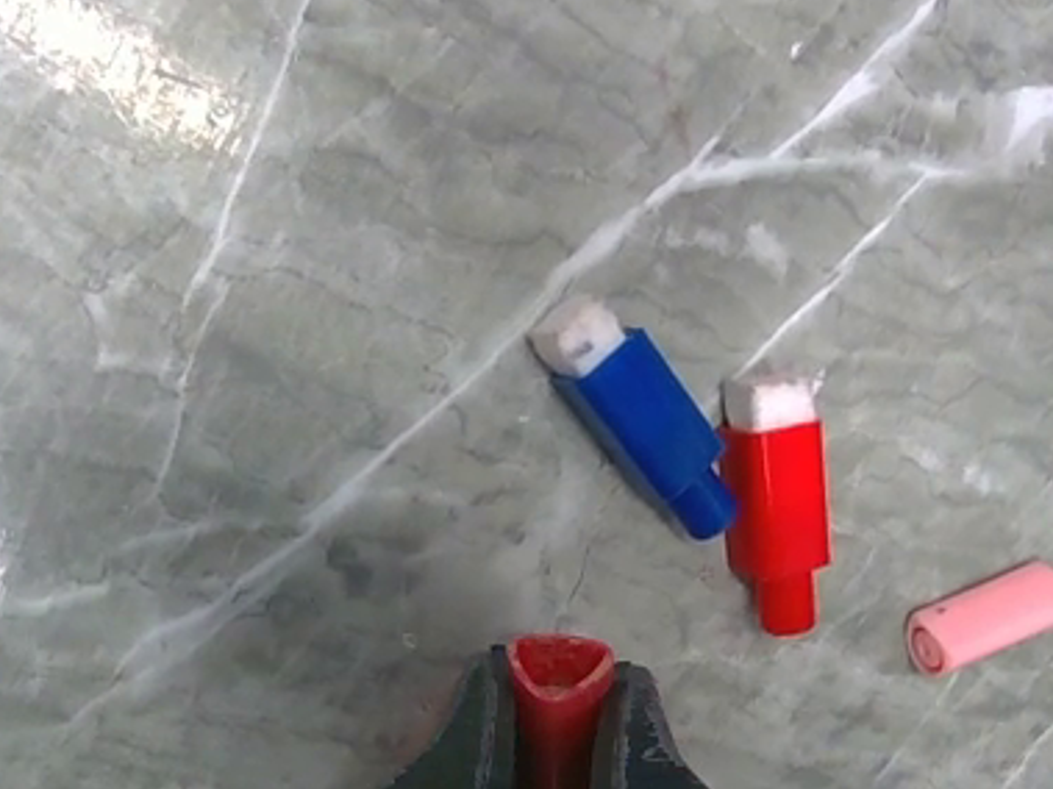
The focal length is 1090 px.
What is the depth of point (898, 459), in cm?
18.7
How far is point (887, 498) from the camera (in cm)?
18.8
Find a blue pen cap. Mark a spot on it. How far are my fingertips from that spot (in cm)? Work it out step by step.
Where the fingertips would meet: pixel (578, 686), depth ≈ 14.9 cm
Blue pen cap: pixel (629, 398), depth ≈ 14.9 cm
Forward = object depth - fingertip depth = 14.9 - 14.9 = 0.0 cm
Right of the fingertips ≈ 0.7 cm
Down from the fingertips ≈ -3.9 cm
Straight-line distance = √(forward² + right² + down²) = √(0.0² + 0.7² + (-3.9)²) = 4.0 cm
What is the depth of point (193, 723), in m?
0.147
